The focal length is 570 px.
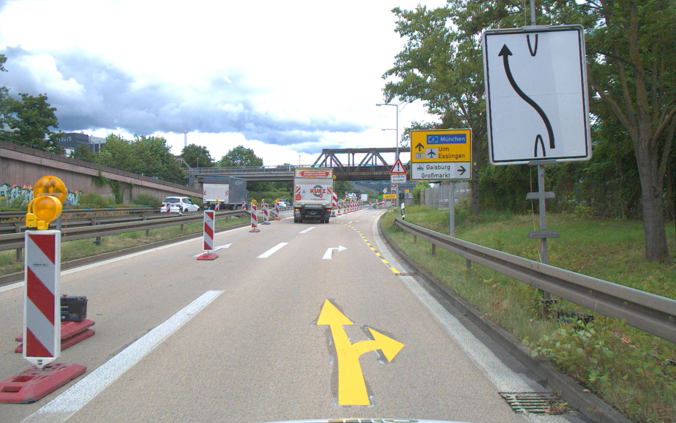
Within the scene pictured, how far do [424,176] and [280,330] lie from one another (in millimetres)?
17368

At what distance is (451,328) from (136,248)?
1260cm

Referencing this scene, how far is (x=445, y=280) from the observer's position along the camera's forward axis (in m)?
10.5

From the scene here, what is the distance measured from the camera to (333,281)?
11.4 metres

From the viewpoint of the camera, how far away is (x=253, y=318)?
7.77 metres

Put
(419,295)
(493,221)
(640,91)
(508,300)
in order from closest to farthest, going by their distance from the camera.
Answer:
1. (508,300)
2. (419,295)
3. (640,91)
4. (493,221)

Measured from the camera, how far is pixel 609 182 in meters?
23.0

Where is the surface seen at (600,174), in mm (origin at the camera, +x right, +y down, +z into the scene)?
(10606, -1314, 23493)

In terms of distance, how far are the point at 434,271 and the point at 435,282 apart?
2.81 feet

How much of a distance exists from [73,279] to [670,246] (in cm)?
1253

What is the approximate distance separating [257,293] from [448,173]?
14985mm

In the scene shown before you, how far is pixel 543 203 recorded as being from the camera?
3012 cm

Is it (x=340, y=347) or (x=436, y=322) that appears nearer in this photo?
(x=340, y=347)

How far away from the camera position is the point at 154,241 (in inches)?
758

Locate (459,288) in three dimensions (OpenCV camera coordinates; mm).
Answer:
(1916, 1266, 9397)

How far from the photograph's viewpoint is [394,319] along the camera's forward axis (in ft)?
25.7

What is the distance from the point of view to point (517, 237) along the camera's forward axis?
1795 cm

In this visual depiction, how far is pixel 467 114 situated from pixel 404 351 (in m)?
22.4

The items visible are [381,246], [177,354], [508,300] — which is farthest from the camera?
[381,246]

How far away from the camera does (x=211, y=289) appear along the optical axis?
10.2m

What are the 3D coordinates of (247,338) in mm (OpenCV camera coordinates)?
(-1117, 1445, 6600)

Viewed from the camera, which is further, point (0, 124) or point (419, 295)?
point (0, 124)

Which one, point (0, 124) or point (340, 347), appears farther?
point (0, 124)
